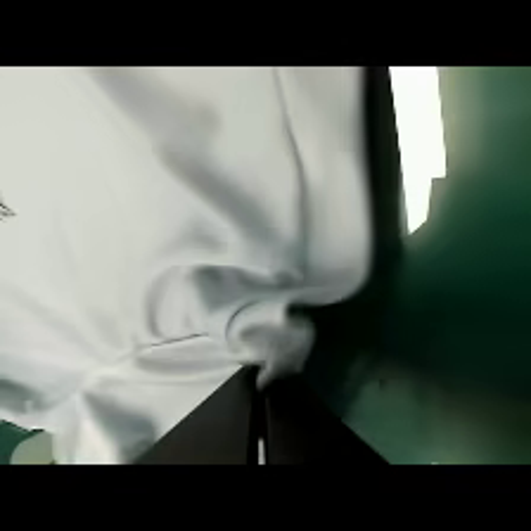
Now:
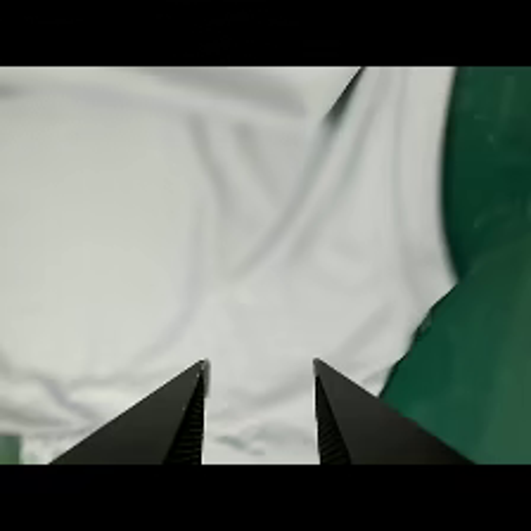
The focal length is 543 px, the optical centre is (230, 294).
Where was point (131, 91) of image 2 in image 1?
out of view
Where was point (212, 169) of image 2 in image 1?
out of view
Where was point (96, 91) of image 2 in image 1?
out of view
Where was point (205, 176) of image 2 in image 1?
out of view
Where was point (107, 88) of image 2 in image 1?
out of view
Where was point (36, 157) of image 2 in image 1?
out of view
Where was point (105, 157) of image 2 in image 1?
out of view
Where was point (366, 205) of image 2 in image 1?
out of view
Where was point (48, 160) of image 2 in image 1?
out of view
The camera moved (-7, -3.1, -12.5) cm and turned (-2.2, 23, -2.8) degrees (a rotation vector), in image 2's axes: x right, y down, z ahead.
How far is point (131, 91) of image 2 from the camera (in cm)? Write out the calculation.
In image 1: out of view, so can't triangulate
Depth ≈ 23.0 cm
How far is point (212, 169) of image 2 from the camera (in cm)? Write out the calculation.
In image 1: out of view, so can't triangulate
Depth ≈ 23.4 cm
